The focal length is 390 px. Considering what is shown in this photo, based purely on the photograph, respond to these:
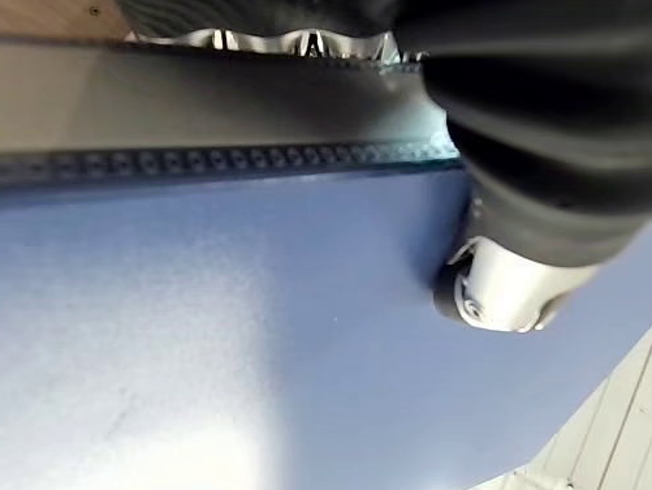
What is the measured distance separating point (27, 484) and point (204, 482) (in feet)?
0.159

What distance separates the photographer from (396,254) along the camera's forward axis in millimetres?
87

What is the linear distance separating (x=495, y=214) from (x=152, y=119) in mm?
62

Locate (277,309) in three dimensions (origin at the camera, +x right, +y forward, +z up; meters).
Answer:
(-0.010, 0.086, -0.014)

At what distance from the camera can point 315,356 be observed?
102 millimetres

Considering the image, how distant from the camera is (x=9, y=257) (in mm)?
59

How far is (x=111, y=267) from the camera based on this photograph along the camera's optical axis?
0.066m

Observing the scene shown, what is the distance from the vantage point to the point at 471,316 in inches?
3.60

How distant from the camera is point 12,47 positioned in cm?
6.7

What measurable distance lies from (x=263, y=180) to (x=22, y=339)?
0.050 metres

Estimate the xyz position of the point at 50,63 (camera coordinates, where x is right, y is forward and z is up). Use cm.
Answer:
(-4.7, 6.7, 3.1)

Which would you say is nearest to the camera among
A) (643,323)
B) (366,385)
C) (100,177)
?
(100,177)

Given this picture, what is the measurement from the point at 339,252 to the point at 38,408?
68mm

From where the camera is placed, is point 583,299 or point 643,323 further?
point 643,323

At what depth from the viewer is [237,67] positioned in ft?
0.251

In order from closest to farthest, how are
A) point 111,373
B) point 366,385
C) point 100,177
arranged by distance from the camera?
1. point 100,177
2. point 111,373
3. point 366,385

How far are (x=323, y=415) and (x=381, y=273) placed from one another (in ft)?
0.195

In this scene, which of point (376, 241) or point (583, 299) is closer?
point (376, 241)

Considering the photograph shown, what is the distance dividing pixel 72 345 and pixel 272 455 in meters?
0.081

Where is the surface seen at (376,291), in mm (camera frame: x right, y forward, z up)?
(12, 93, -11)

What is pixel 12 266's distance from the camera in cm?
6.0

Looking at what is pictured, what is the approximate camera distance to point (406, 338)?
111 mm

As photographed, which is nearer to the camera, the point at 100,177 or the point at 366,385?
the point at 100,177
